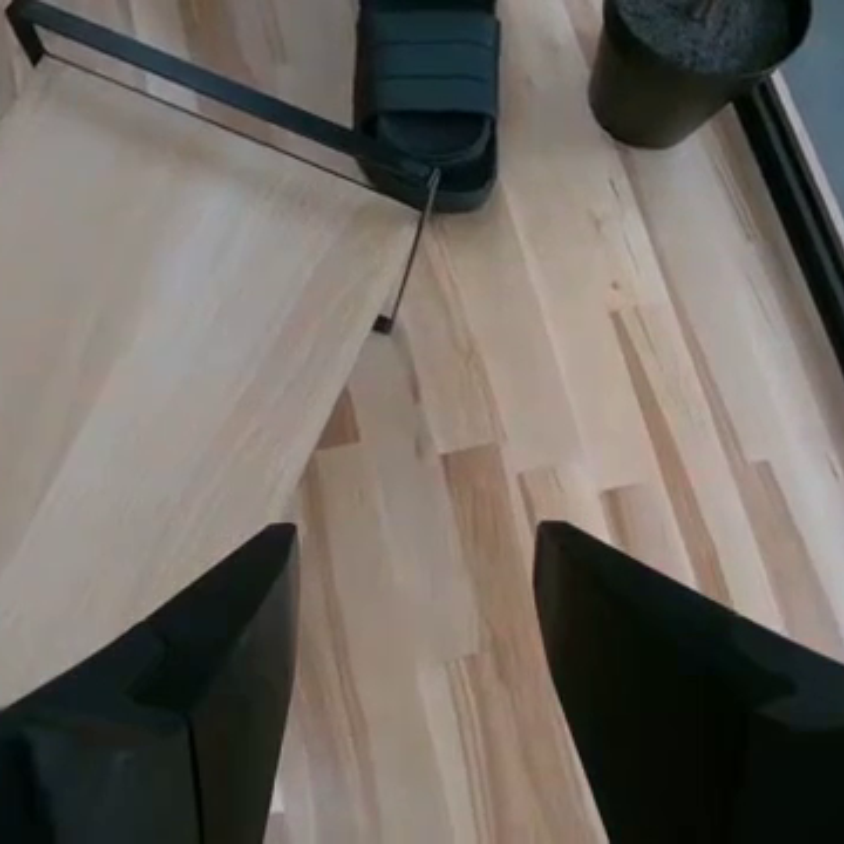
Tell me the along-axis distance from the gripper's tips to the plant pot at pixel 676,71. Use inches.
15.4
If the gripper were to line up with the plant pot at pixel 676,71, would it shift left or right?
right
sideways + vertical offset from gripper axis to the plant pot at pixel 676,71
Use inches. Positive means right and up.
(7.0, 3.7)
